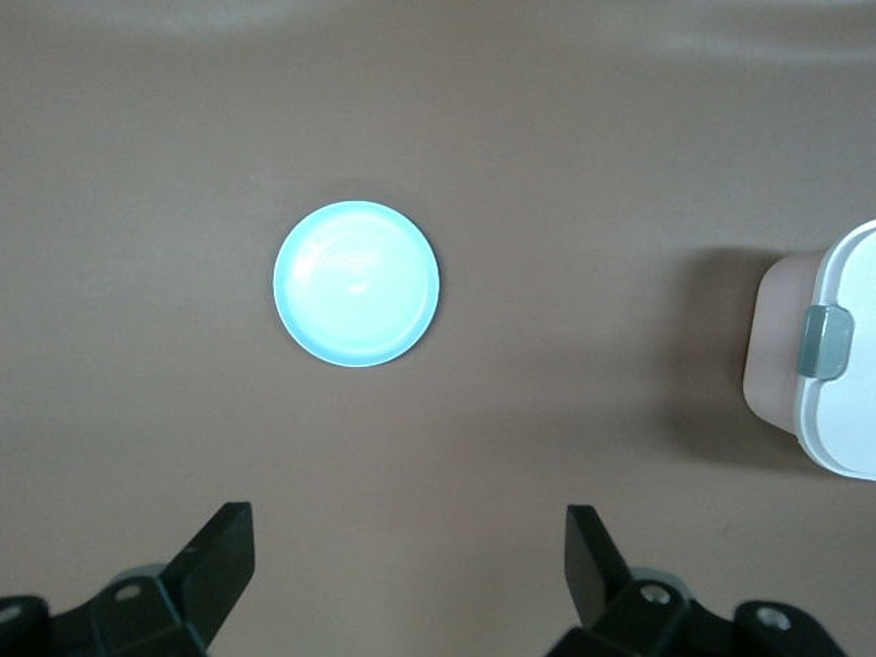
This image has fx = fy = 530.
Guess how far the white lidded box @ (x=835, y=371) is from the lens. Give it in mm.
466 mm.

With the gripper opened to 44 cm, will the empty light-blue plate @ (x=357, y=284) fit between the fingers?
Yes.

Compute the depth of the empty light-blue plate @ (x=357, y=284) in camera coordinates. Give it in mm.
604 mm.

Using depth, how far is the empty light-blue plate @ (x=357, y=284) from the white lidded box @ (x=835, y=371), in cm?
47.4 cm.

